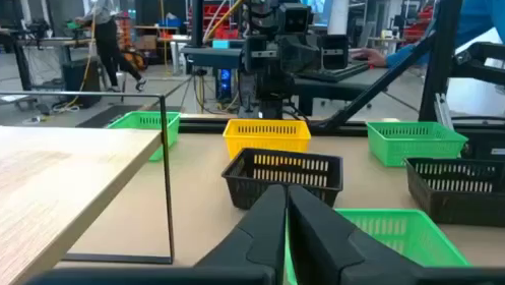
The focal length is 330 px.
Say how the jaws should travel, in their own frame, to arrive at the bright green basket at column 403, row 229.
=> Right 17.6 cm, down 19.1 cm and forward 25.7 cm
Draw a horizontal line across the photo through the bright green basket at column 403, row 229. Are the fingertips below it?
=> No
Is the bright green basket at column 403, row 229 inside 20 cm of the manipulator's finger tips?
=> No
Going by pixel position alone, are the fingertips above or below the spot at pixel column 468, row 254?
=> Above
